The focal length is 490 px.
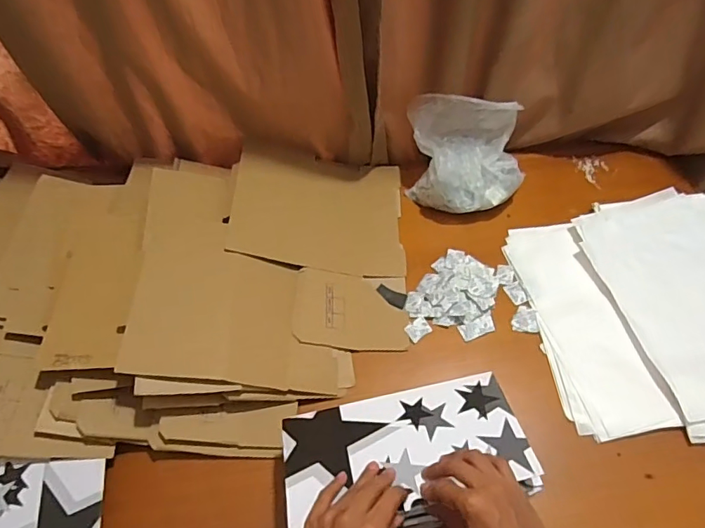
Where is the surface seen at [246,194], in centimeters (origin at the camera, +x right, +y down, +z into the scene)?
(-19.0, -12.5, 87.1)

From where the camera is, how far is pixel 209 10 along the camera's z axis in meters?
0.673

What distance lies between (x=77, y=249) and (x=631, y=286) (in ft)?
2.945

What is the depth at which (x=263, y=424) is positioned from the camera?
705 millimetres

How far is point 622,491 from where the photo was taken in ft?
2.132

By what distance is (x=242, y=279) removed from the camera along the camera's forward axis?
0.773 meters

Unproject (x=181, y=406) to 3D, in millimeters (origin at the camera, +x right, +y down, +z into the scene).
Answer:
(-239, 199, 681)

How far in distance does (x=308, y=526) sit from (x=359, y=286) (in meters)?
0.413

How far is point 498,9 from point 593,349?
1.746 ft

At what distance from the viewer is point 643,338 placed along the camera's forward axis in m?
0.732

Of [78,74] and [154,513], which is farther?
[78,74]

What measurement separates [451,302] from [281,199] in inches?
14.08

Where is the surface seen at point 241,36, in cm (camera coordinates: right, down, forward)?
(-16.2, -33.3, 71.4)

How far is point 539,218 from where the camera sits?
0.902 meters

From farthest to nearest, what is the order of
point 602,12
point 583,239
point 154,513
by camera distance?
1. point 583,239
2. point 602,12
3. point 154,513

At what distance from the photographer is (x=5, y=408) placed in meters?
0.660

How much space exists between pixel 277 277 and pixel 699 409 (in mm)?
638

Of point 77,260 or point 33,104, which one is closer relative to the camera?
point 77,260

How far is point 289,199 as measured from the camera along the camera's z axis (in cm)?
89.7

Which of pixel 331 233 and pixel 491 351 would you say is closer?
pixel 491 351

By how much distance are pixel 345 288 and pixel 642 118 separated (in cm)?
66.9

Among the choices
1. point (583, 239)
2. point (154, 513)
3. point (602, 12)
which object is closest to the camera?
point (154, 513)

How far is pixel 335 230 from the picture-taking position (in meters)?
0.884
